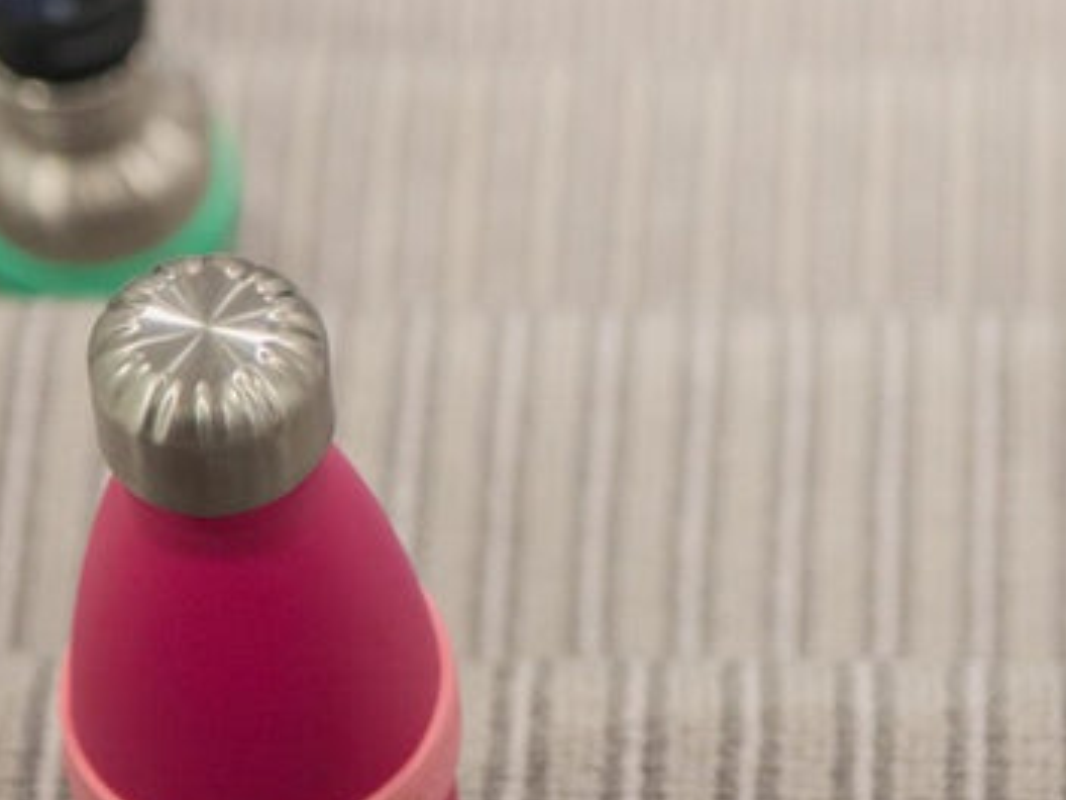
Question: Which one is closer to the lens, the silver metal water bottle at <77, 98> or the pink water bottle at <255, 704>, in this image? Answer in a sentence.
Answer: When the silver metal water bottle at <77, 98> and the pink water bottle at <255, 704> are compared by distance to the camera, the closer is the pink water bottle.

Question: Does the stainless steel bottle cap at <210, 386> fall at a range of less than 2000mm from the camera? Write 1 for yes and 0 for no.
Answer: 1

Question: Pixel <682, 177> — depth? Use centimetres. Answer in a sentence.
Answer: Pixel <682, 177> sits 177.1cm from the camera.

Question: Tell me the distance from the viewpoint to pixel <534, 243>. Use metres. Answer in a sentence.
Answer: Relative to the camera, pixel <534, 243> sits at a depth of 1.761m.

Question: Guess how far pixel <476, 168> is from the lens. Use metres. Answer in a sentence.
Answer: Pixel <476, 168> has a depth from the camera of 1.776m.

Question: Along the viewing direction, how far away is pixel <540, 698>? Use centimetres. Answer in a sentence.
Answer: Measured from the camera, pixel <540, 698> is 140.7cm away.

